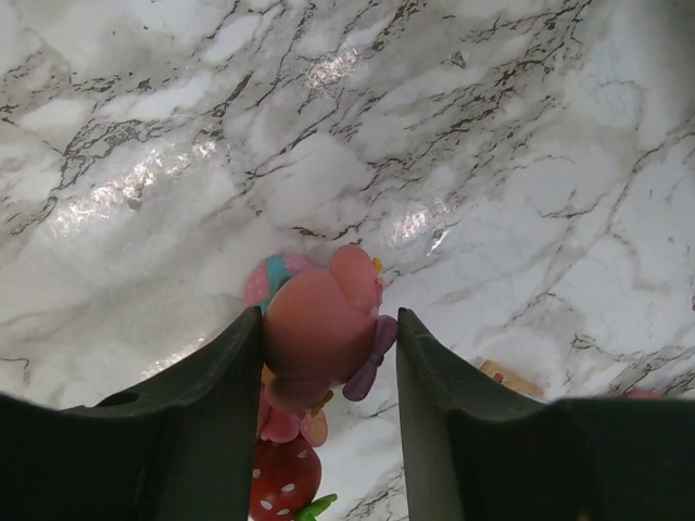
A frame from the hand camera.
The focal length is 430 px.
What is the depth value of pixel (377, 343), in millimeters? ~136 millimeters.
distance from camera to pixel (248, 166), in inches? ~6 inches.
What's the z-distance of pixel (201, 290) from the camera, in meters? ~0.17 meters.
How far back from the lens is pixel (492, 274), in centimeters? ~20 centimeters.
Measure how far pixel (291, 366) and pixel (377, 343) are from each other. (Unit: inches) ~1 inch.
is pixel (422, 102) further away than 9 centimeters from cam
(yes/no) Yes.
